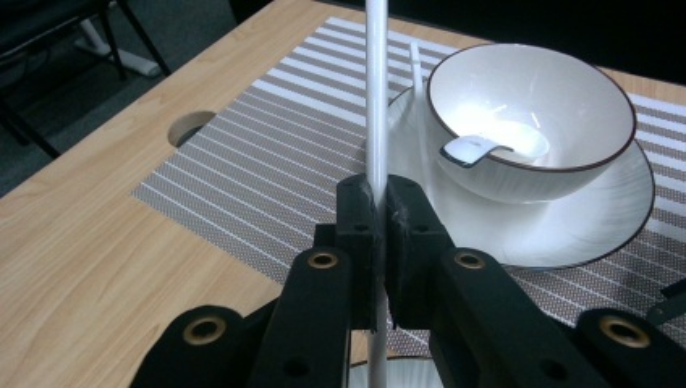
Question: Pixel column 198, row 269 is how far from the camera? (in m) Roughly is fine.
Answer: 0.23 meters

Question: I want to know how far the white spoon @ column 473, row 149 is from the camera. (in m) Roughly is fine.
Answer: 0.16 meters

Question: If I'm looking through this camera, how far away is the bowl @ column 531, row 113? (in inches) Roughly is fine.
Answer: 10 inches

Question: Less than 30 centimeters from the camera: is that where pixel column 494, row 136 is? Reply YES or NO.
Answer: YES

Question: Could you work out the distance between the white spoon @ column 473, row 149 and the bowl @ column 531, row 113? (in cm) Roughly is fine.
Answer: 11 centimeters

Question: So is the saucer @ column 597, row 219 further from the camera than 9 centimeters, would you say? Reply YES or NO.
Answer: YES

